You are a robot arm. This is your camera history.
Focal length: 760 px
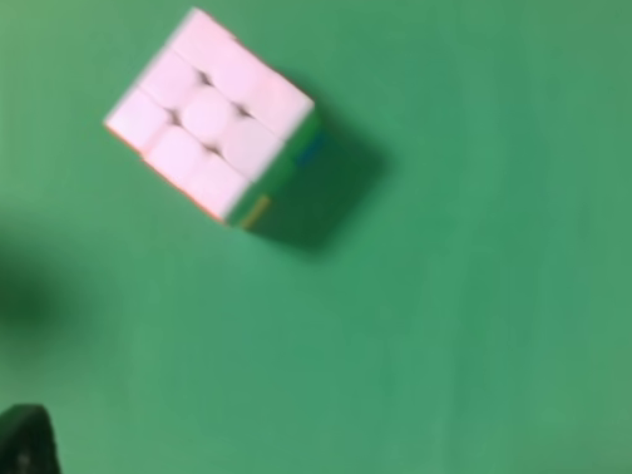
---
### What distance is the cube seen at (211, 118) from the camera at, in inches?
11 inches

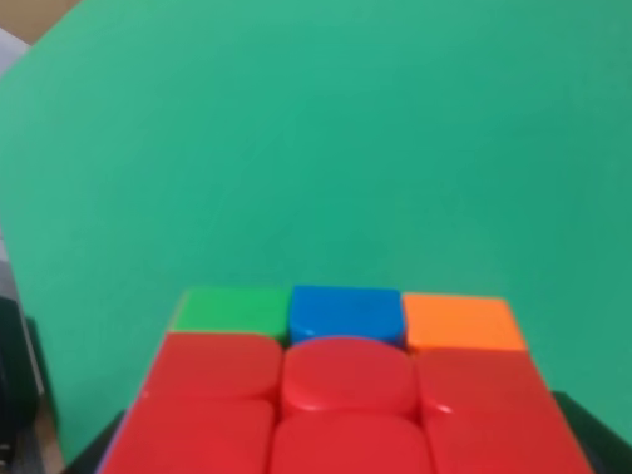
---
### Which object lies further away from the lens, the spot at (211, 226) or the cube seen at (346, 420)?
the spot at (211, 226)

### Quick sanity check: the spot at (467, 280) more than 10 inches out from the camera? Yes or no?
yes

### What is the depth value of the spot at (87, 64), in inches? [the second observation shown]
23 inches

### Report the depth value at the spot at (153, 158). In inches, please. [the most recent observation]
21 inches

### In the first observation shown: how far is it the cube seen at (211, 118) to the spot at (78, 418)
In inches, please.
6 inches

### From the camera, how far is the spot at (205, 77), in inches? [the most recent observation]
20 inches

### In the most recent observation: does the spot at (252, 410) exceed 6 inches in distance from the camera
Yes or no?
no

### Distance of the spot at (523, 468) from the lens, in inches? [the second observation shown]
3 inches

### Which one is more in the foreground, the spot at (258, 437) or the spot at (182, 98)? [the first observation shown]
the spot at (182, 98)

